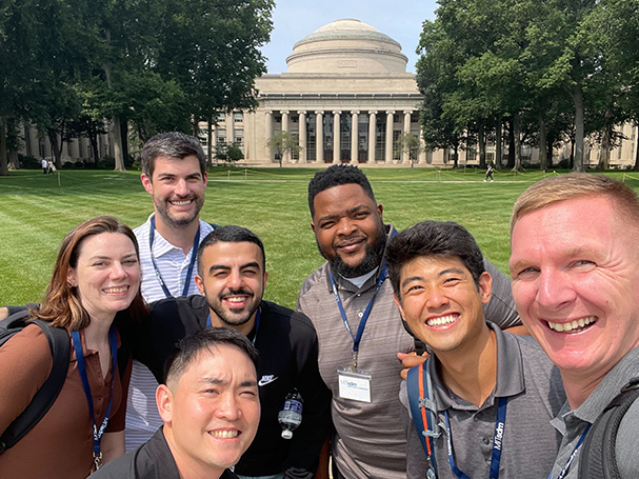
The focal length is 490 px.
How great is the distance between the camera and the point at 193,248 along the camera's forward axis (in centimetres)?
418

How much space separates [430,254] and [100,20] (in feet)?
144

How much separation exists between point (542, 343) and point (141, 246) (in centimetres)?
337

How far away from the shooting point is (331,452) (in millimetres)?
3497

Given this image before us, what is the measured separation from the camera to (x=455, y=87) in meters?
53.0

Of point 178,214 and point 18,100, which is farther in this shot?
point 18,100

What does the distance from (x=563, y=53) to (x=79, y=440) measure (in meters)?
42.3

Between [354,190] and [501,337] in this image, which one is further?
[354,190]

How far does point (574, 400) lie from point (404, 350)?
1360 mm

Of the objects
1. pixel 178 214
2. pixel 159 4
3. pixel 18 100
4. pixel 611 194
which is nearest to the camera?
pixel 611 194

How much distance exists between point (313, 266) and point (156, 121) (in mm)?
34951

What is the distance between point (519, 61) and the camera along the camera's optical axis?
3902cm

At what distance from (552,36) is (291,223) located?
30254 mm

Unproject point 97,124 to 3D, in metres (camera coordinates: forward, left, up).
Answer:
(65.51, 29.33, 15.16)

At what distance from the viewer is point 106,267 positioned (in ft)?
9.64

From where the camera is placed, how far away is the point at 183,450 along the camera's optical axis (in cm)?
223

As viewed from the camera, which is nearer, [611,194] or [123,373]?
[611,194]

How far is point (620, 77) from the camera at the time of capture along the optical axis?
3032 centimetres

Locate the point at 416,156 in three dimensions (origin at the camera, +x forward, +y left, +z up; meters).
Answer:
(77.76, -15.47, 13.26)

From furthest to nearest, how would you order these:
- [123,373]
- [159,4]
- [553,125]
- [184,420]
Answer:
[553,125], [159,4], [123,373], [184,420]

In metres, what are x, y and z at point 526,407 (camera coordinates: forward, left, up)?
(2.24, -0.96, -0.78)

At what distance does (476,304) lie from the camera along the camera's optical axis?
7.75 feet

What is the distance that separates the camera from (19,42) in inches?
1237
